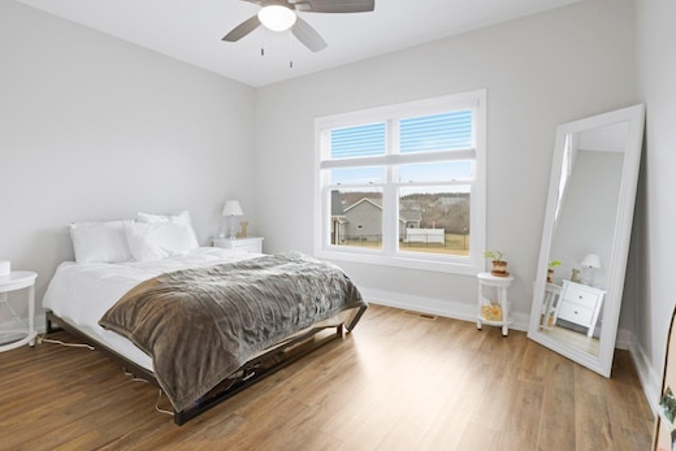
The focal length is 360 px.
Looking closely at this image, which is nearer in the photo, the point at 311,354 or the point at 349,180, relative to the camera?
the point at 311,354

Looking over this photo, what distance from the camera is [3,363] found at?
2.50 metres

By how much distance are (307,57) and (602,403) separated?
4.03 meters

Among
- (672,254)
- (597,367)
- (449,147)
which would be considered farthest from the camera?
(449,147)

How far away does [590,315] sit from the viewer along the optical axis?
9.27 feet

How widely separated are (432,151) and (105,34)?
3.59m

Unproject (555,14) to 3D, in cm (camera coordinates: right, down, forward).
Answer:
(188, -184, 321)

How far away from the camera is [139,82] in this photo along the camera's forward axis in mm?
3721

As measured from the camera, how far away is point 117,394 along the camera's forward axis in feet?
7.13

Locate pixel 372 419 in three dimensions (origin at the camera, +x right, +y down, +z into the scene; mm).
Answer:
(182, 1069, 2052)

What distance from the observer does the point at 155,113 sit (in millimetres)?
3897

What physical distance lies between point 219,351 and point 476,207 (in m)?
2.83

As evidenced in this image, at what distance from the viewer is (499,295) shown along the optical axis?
351cm

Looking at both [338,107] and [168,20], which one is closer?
[168,20]

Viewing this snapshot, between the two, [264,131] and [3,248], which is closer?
[3,248]

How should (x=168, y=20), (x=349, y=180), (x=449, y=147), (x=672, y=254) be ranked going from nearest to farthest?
(x=672, y=254)
(x=168, y=20)
(x=449, y=147)
(x=349, y=180)

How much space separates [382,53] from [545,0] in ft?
5.20

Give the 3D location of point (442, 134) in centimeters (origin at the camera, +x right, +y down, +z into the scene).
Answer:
(111, -98, 391)

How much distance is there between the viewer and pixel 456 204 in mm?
3907

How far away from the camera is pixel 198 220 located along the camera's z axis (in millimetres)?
4451

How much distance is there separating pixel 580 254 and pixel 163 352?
120 inches

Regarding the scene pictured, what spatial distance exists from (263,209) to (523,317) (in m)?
3.47

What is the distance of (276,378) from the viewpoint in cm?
245
